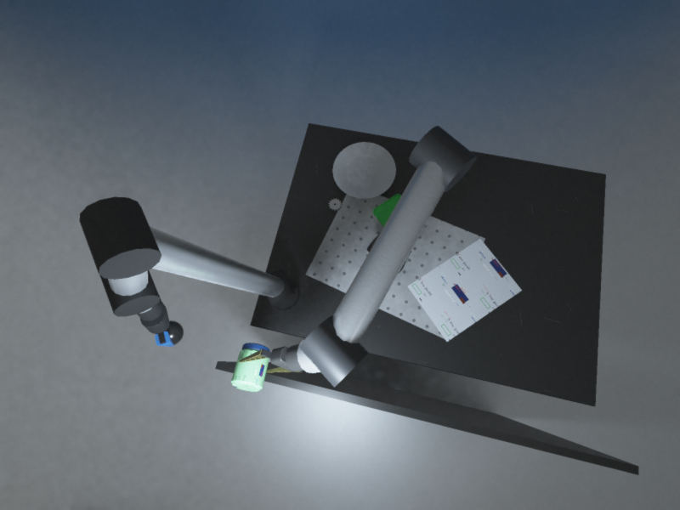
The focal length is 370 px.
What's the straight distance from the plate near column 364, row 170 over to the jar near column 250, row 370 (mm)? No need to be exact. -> 793 mm.
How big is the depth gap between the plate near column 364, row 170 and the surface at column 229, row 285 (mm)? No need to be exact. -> 523 mm.
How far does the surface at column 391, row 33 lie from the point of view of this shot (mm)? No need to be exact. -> 2534 mm.
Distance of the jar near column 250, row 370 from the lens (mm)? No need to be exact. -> 876 mm.
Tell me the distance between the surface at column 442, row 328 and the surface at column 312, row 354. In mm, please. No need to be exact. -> 605 mm.
